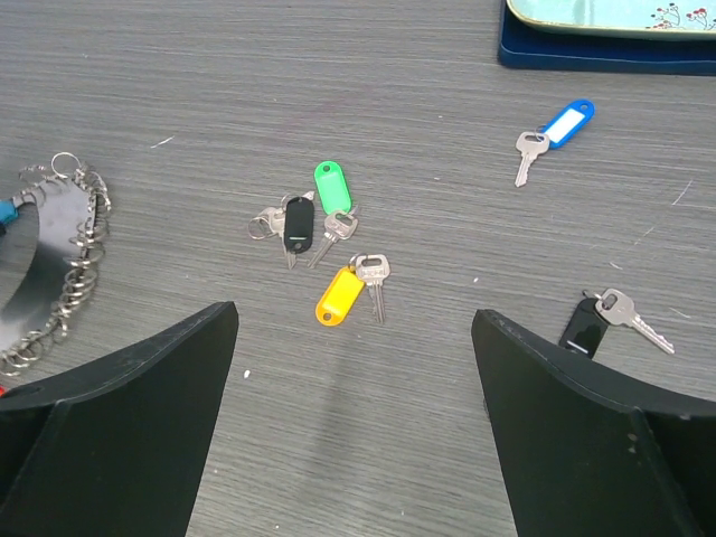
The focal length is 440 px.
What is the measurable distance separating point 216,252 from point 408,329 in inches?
6.41

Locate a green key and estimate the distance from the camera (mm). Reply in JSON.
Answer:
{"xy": [332, 186], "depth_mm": 344}

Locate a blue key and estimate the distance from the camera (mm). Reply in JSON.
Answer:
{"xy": [556, 125], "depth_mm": 342}

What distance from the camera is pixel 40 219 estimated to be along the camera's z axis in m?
0.38

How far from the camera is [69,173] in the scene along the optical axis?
1.319 ft

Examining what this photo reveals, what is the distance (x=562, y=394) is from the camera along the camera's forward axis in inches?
3.38

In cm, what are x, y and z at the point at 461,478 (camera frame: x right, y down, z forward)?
(6.0, 12.4, 25.7)

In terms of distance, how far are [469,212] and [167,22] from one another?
40.0cm

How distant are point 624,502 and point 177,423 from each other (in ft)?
0.31

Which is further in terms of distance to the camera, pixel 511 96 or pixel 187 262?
pixel 511 96

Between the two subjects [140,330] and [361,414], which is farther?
[140,330]

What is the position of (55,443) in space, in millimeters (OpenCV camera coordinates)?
(-44, 26, 63)

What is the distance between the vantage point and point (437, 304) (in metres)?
0.30

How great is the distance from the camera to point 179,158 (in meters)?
0.39

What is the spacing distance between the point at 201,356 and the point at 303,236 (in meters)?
0.22

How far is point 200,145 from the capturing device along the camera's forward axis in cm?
39.4

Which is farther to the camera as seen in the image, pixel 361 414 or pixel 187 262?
pixel 187 262

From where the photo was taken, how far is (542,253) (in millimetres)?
308

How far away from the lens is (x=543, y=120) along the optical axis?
35.5cm
